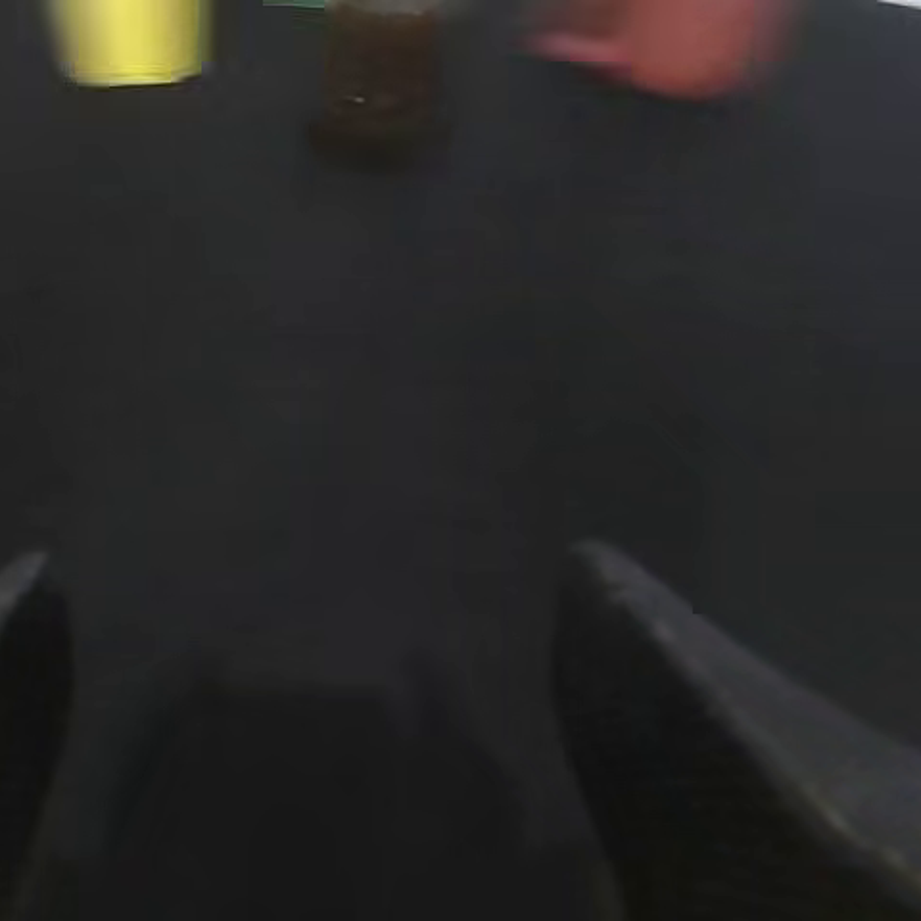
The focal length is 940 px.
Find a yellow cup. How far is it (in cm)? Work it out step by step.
Location: (127, 37)
Edge pixels: (54, 44), (206, 44)
Size in the image = 206 - 54 = 152 px
Actual size ≈ 7.2 cm
Distance from the camera = focal length * actual size / size in the image = 940 * 7.2 / 152 = 44.5 cm
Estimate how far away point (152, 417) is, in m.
0.317
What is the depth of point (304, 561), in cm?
28.5
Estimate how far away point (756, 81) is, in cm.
44.2
